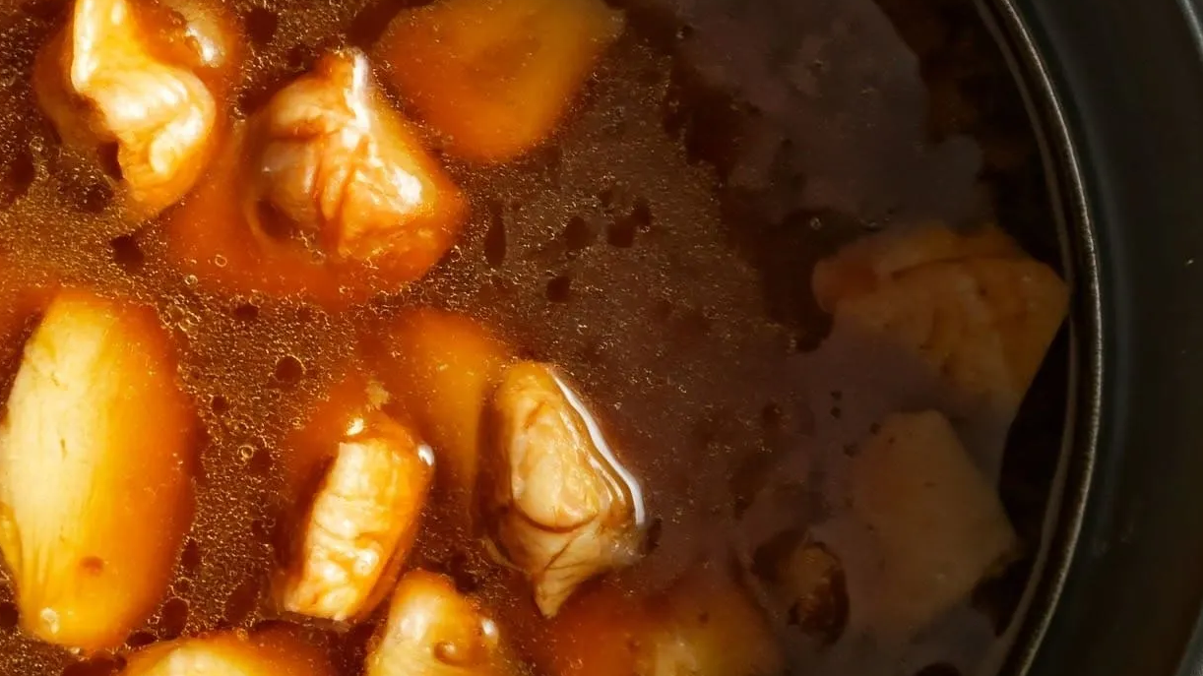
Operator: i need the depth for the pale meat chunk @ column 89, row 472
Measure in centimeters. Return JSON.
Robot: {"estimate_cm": 41.4}
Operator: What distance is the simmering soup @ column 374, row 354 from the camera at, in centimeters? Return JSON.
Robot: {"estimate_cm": 42.3}
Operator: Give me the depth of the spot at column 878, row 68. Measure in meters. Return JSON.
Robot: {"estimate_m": 0.428}
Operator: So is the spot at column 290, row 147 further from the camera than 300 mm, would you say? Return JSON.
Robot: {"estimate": true}
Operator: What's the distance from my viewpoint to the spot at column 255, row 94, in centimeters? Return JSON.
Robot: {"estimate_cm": 42.5}
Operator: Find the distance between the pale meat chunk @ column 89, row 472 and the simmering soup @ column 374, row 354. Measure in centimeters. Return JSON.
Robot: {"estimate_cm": 4.7}
